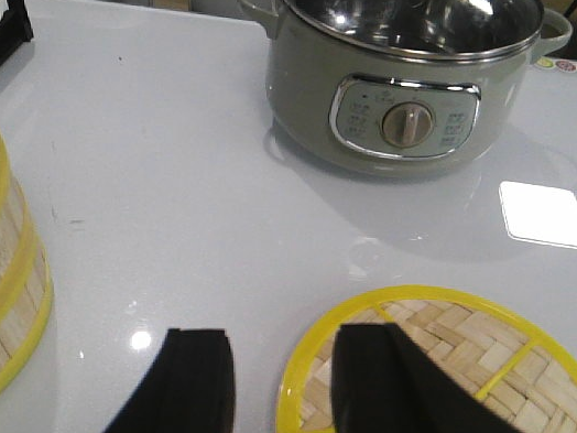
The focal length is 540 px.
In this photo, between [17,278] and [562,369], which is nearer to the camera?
[17,278]

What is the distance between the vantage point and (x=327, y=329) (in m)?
0.383

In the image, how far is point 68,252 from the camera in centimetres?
42.9

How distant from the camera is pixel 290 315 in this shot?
409 mm

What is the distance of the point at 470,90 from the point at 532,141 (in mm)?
196

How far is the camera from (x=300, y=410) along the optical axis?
0.339 meters

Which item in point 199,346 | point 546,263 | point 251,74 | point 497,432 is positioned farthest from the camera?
point 251,74

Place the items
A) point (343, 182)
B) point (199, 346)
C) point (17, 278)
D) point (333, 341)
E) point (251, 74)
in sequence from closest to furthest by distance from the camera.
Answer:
point (199, 346) < point (17, 278) < point (333, 341) < point (343, 182) < point (251, 74)

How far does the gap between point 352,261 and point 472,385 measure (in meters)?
0.140

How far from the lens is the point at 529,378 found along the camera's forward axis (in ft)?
1.188

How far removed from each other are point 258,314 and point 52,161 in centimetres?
25.1

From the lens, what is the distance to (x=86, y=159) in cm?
50.8

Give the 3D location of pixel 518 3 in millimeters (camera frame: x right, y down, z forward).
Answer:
(206, -191, 498)

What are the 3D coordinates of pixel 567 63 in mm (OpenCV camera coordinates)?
(362, -199, 721)

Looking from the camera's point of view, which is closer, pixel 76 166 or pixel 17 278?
pixel 17 278

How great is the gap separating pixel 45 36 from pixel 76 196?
285 mm

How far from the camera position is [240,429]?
346 mm

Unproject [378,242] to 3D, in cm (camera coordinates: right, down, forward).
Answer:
(7.7, 2.3, 46.9)

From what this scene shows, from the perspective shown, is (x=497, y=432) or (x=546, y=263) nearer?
(x=497, y=432)

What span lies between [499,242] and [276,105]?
237 millimetres

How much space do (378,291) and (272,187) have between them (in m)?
0.149

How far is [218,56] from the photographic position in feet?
2.150

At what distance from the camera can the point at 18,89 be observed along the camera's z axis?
0.571 m
